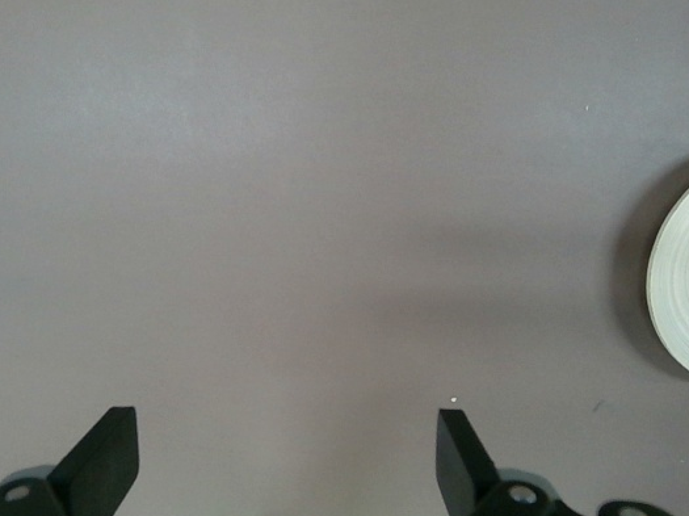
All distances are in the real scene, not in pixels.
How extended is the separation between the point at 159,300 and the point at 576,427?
56.9 cm

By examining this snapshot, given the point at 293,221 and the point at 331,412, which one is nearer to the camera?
the point at 293,221

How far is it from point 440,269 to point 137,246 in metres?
0.38

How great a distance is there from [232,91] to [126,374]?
15.34 inches

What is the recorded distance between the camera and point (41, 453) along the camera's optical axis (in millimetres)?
676

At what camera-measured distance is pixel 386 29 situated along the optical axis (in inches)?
23.03

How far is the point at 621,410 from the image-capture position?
2.238 ft

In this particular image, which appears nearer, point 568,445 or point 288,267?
point 288,267

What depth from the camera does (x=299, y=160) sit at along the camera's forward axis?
2.001 feet

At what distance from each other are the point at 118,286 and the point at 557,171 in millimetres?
562

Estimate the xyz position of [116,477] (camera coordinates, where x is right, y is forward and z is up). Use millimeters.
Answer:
(-62, 134, -59)

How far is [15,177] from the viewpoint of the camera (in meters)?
0.61

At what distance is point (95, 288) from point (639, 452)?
0.74m

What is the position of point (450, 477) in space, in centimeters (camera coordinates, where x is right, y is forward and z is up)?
(2.8, 13.8, -5.9)

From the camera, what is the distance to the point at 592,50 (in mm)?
596

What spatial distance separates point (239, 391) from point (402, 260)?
10.73 inches

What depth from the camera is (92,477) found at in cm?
12.0

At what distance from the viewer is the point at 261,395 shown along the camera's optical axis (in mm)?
667

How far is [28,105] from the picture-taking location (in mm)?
590

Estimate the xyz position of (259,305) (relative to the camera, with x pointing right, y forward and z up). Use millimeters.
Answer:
(-109, 643, -60)

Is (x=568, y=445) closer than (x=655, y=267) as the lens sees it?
No
